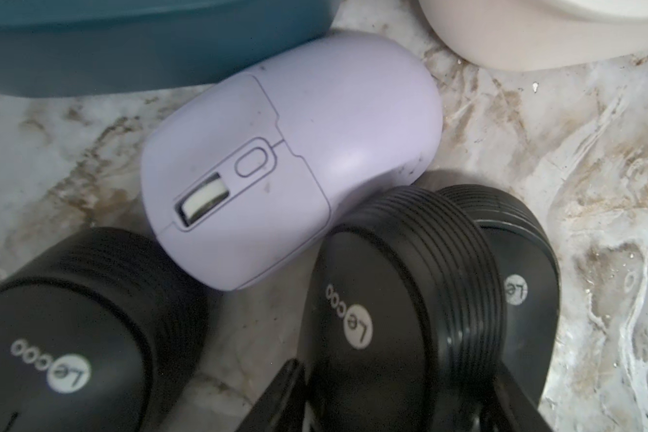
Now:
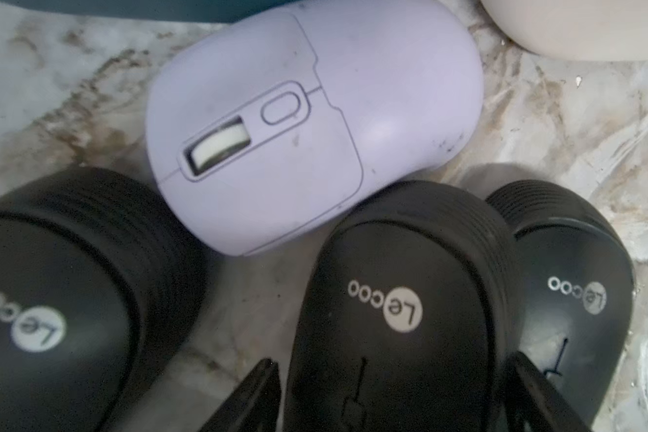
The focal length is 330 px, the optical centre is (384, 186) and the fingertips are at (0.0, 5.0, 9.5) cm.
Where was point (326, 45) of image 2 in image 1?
[286, 102]
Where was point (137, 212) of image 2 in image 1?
[141, 264]
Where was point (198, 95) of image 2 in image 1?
[181, 158]
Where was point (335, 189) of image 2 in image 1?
[306, 225]
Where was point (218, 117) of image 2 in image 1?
[200, 175]
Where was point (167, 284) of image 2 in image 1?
[173, 323]
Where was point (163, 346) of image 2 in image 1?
[175, 377]
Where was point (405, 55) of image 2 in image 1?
[358, 98]
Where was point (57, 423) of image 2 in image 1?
out of view
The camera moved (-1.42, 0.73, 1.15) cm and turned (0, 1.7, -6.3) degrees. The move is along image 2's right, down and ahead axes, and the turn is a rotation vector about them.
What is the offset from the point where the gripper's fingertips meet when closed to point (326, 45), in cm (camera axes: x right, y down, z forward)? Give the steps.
Match in image 1: (286, 102)
Lens distortion: small
With the camera's turn undone = (286, 102) rotated by (0, -1.7, 6.3) degrees = (285, 90)
Parallax in y = 90 - 45 = 45 px
Pixels from centre = 90 - 186 = -96 px
Depth = (focal length * move down - pixels from centre * move ahead) / parallax = (330 * 0.73 - (-96) * 1.15) / 45 = (240.9 - (-110.4)) / 45 = 351.3 / 45 = 7.8 cm
Right of the camera ~ -1.4 cm
Down from the camera ~ -3.1 cm
Offset = (right, down, depth) - fingertips = (-1.4, -3.1, 7.8) - (0.0, 5.0, 9.5) = (-1.4, -8.1, -1.7) cm
Would the fingertips close on that exact spot? no
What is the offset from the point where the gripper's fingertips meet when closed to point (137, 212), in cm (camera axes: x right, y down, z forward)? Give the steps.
Match in image 1: (141, 264)
Lens distortion: small, but non-square pixels can throw off triangulation
Depth by eye ~ 8.8 cm
Right of the camera = (x - centre x) * depth / focal length = (137 - 384) * 8.8 / 330 = -6.6 cm
Down from the camera = (y - centre y) * depth / focal length = (212 - 186) * 8.8 / 330 = 0.7 cm
Offset = (right, down, depth) - fingertips = (-6.6, 0.7, 8.8) - (0.0, 5.0, 9.5) = (-6.6, -4.3, -0.7) cm
Would the fingertips close on that exact spot? no
